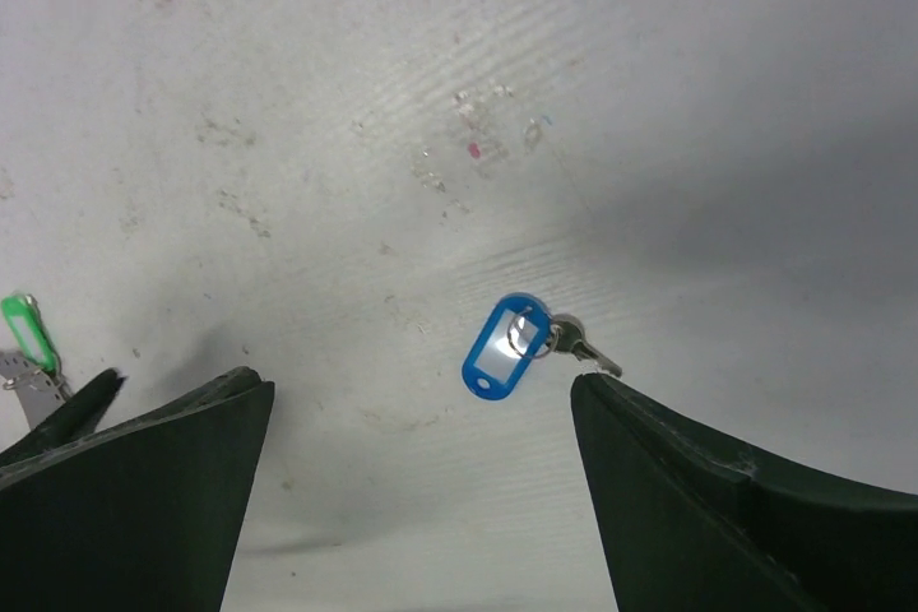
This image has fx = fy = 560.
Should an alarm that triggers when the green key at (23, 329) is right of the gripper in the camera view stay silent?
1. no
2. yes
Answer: 2. yes
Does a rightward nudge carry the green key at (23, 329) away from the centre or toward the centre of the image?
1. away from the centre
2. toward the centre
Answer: 2. toward the centre
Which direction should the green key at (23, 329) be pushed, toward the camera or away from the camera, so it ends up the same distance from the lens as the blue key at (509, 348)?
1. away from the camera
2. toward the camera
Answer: 2. toward the camera
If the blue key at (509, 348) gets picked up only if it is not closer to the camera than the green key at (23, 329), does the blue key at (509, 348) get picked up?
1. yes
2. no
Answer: 2. no
